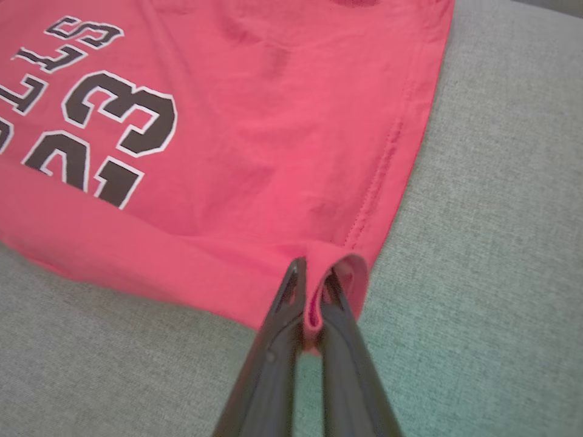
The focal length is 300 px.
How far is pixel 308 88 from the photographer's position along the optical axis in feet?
0.582

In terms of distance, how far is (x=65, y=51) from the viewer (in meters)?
0.210

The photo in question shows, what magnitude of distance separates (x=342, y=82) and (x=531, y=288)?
0.471 ft

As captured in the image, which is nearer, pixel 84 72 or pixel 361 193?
pixel 361 193

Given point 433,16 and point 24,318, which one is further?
point 433,16

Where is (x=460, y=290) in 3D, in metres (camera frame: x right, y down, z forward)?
(0.077, 0.033, 0.130)

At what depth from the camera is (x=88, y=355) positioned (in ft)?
0.481

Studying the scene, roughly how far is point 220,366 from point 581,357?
0.525 ft

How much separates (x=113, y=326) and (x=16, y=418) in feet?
0.232

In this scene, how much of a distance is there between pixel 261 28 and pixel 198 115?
6.8 cm

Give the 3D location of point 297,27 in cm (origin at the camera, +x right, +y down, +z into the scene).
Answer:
(0.4, -12.1, 19.7)

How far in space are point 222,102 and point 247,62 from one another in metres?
0.030

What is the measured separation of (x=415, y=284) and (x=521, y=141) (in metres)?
0.099

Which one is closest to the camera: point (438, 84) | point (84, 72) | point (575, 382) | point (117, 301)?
point (575, 382)

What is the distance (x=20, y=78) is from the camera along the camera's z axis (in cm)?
20.5

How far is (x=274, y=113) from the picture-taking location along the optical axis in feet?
0.561

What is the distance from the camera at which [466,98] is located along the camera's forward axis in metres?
0.169

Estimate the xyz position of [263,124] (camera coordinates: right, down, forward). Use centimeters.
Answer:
(-1.5, -5.1, 16.8)

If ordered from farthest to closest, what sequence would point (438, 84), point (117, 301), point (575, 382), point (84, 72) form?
1. point (84, 72)
2. point (438, 84)
3. point (117, 301)
4. point (575, 382)

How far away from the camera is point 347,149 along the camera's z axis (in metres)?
0.155

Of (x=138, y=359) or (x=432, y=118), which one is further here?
(x=432, y=118)

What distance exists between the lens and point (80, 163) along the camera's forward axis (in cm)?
18.0

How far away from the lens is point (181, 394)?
133 mm
